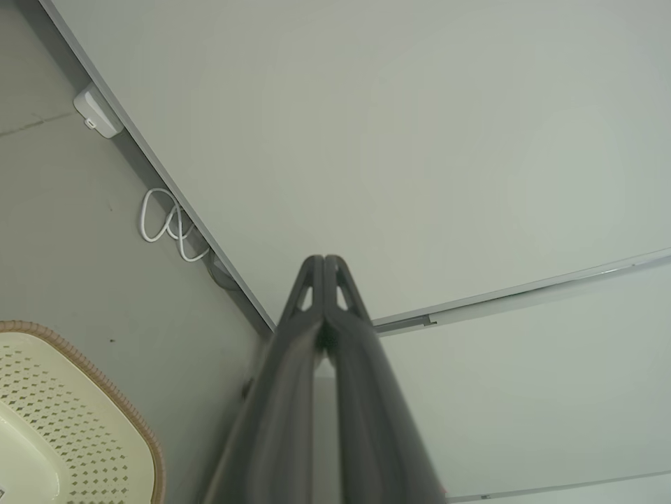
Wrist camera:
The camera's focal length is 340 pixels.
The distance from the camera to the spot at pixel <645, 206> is 686 millimetres.
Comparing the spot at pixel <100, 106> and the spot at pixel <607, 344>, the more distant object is the spot at pixel <607, 344>.
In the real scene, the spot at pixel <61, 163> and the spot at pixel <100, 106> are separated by 149 millimetres, point to point.
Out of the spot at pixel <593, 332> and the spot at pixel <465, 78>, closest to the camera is the spot at pixel <465, 78>.
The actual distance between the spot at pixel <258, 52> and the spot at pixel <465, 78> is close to 360 millimetres.
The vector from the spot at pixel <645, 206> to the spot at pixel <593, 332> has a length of 366 millimetres.
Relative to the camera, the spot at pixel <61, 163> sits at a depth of 574 millimetres.
